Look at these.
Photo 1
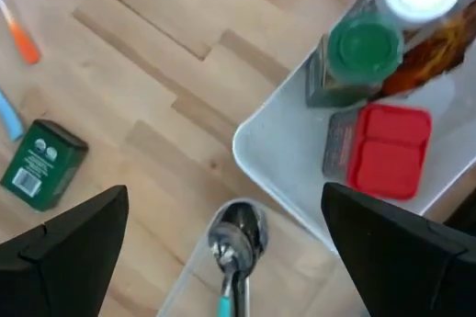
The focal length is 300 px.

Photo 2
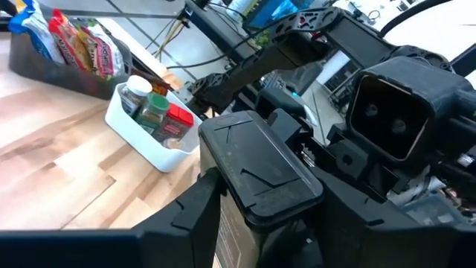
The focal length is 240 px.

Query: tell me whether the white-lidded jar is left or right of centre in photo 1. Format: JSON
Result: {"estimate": "right"}
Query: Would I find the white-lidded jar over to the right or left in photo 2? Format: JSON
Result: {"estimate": "left"}
